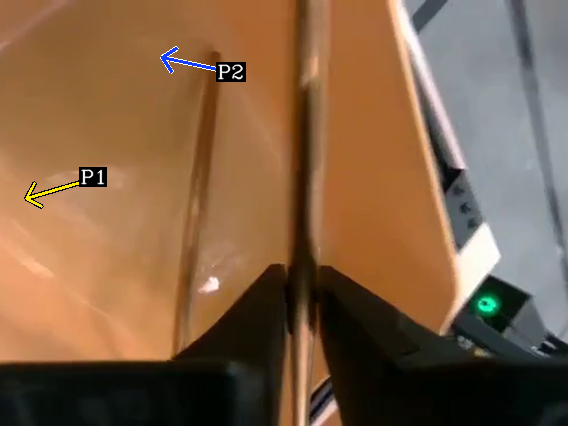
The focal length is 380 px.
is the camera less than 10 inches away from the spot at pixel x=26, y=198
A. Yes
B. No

A. Yes

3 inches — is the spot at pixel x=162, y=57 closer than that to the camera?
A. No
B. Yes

A. No

